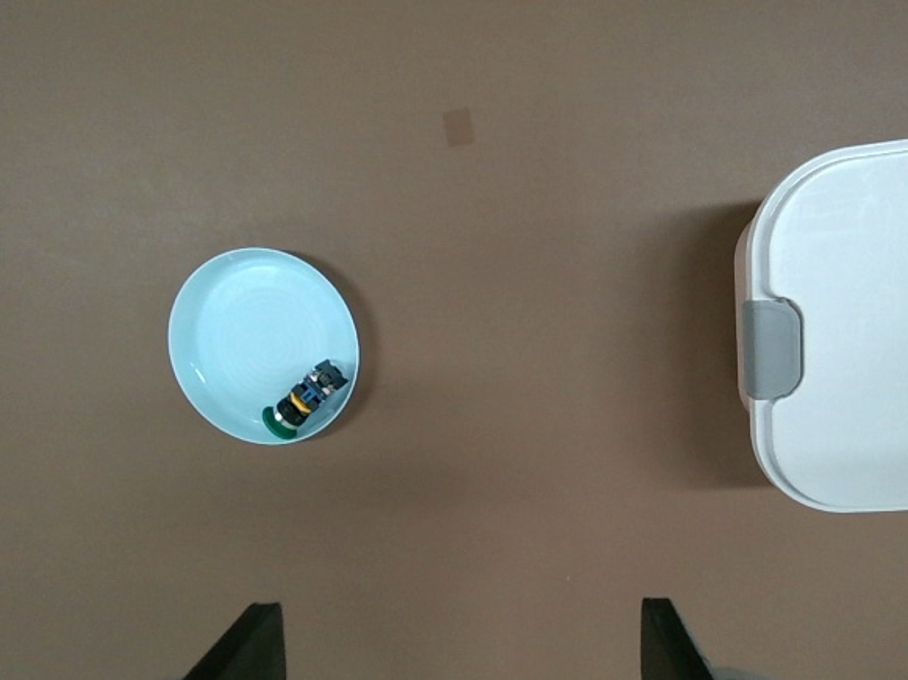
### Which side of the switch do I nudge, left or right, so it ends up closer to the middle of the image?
left

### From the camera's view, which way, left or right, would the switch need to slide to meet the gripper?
right

